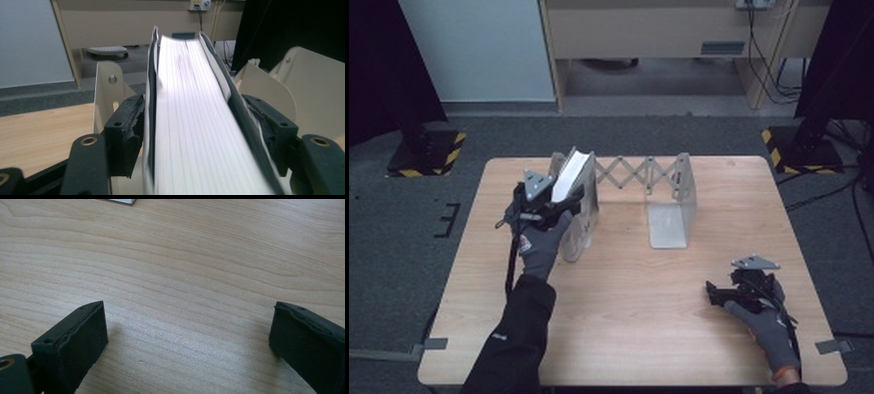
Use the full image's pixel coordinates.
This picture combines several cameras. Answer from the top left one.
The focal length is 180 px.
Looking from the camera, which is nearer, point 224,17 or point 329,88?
point 329,88

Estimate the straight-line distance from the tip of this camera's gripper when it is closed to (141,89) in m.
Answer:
1.377

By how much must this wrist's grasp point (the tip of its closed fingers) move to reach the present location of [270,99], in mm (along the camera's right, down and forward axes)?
(122, -5, 123)

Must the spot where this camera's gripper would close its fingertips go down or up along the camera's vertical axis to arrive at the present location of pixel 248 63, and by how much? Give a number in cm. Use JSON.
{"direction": "up", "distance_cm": 5.7}

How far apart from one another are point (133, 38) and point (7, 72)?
3.001 ft

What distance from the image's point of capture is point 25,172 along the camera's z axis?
256mm

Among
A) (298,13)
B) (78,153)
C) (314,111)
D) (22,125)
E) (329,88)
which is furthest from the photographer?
(298,13)

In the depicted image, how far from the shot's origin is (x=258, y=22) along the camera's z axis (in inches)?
50.52

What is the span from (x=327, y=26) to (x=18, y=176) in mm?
1431

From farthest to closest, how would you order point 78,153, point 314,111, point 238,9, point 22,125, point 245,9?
point 238,9
point 245,9
point 22,125
point 314,111
point 78,153

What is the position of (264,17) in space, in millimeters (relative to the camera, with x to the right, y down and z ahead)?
(659, -574, 1252)

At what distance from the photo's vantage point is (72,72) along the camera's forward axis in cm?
137.9

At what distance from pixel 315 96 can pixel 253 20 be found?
123.2cm

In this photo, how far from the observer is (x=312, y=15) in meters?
1.078

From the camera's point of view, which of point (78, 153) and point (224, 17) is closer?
point (78, 153)

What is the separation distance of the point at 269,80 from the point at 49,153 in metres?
0.349

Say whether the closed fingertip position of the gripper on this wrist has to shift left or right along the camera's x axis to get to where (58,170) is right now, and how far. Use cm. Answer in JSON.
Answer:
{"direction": "left", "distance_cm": 5.1}

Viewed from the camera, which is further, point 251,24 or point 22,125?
point 251,24

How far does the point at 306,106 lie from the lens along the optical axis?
0.284m

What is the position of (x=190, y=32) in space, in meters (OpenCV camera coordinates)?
(0.153, -0.556, 1.492)

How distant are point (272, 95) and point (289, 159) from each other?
0.185m

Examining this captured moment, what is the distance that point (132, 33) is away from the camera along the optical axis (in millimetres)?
1354

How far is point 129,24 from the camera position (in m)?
1.305

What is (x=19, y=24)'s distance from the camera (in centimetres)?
109.3

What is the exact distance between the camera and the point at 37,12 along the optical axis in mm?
1089

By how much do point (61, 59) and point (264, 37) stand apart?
1.543 m

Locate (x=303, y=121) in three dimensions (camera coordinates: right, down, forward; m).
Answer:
(0.219, 0.040, 0.292)
